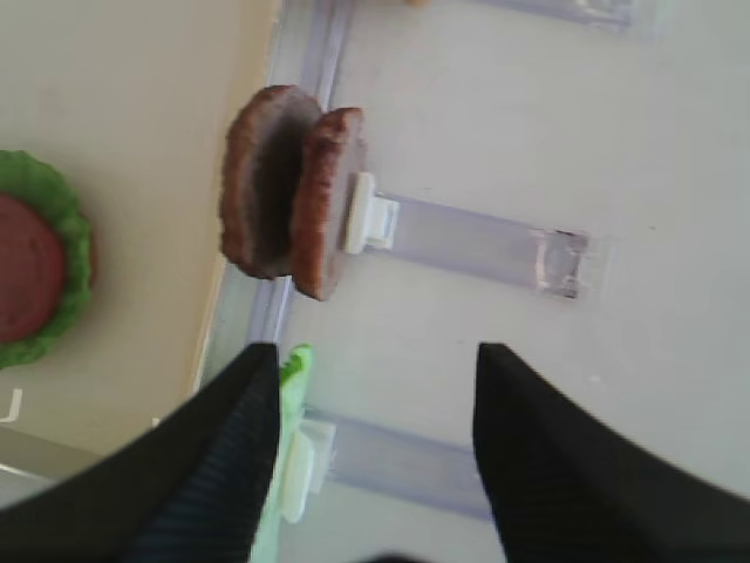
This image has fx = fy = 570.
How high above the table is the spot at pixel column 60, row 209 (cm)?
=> Measured up from the table, the spot at pixel column 60, row 209 is at 2.8 cm.
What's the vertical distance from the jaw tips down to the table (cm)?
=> To bring its tips level with the table, the hand must descend 19.5 cm.
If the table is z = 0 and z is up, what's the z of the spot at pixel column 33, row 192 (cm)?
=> The spot at pixel column 33, row 192 is 2.7 cm above the table.
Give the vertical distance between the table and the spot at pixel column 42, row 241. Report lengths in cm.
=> Measured up from the table, the spot at pixel column 42, row 241 is at 3.6 cm.
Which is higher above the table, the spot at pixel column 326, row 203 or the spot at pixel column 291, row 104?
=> The one that's higher is the spot at pixel column 326, row 203.
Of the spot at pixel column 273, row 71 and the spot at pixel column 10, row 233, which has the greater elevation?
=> The one that's higher is the spot at pixel column 10, row 233.
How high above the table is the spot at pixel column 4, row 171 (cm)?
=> The spot at pixel column 4, row 171 is 2.6 cm above the table.
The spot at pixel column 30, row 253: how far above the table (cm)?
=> Relative to the table, the height of the spot at pixel column 30, row 253 is 3.6 cm.
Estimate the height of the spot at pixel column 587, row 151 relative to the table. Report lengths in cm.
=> Relative to the table, the height of the spot at pixel column 587, row 151 is 0.0 cm.
